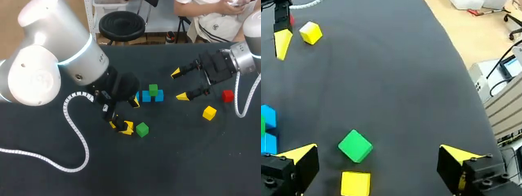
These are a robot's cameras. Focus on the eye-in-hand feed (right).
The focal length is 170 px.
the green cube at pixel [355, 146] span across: 3.6 centimeters
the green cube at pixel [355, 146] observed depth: 19.0 centimeters
